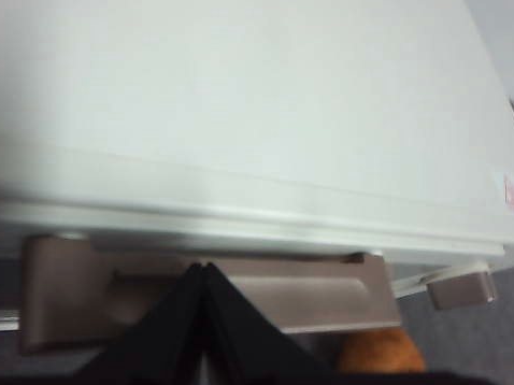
Prompt: Give me the fingertip distance to the beige handle located at 301,288.
Response: 4.1cm

